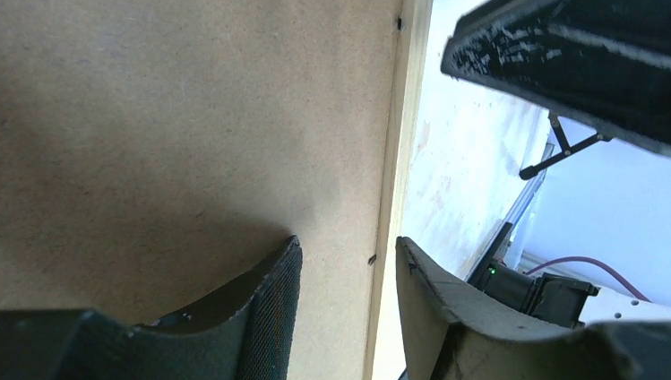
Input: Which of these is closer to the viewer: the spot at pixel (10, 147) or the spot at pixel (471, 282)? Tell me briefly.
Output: The closer one is the spot at pixel (10, 147).
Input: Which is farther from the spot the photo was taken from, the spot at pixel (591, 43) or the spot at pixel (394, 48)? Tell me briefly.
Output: I think the spot at pixel (394, 48).
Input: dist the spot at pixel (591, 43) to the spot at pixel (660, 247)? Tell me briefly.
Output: About 745 millimetres, straight-line.
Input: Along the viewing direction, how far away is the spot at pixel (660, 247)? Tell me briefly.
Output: That's 658 millimetres.
